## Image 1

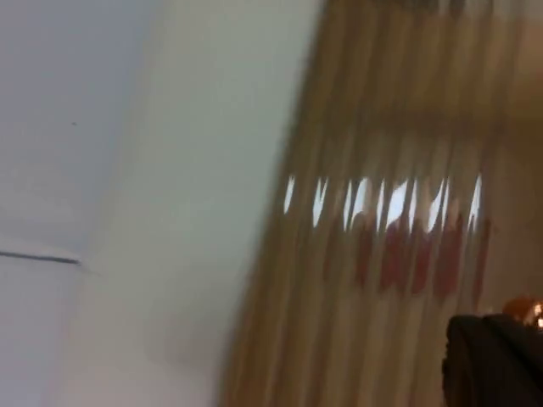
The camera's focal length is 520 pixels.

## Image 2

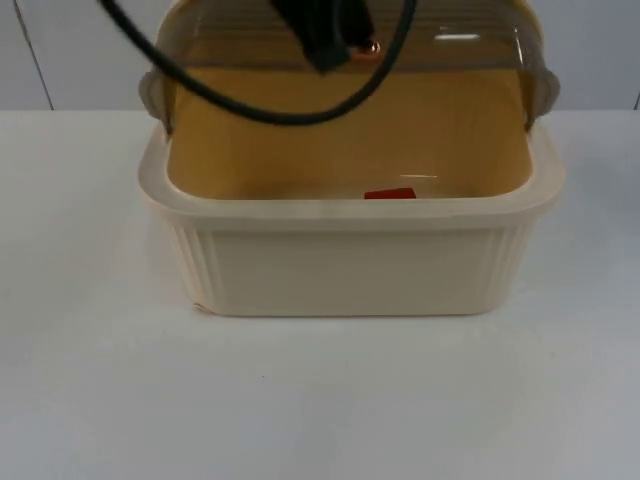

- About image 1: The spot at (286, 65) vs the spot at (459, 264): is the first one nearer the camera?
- No
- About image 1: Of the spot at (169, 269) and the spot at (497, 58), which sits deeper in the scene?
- The spot at (169, 269)
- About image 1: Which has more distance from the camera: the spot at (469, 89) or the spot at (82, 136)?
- The spot at (82, 136)
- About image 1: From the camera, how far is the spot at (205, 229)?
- 412mm
